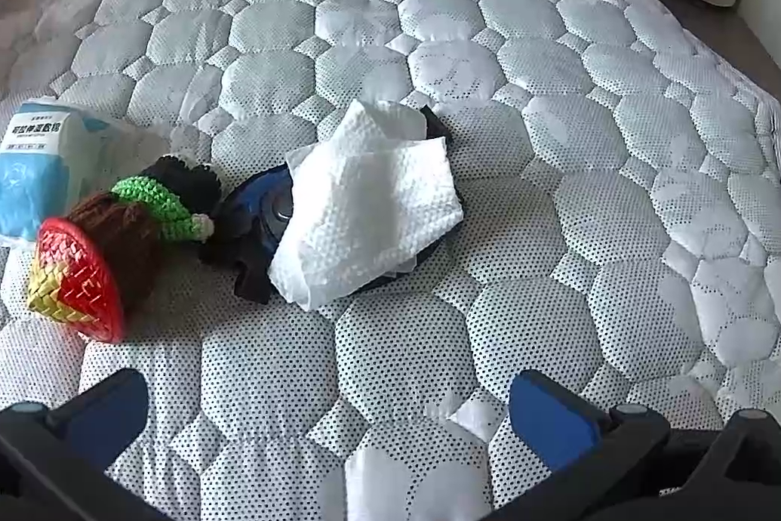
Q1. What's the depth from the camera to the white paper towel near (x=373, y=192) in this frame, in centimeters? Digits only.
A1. 28.5

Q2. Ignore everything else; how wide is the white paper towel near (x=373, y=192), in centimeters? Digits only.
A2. 8.0

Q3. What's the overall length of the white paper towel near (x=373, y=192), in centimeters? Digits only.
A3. 11.2

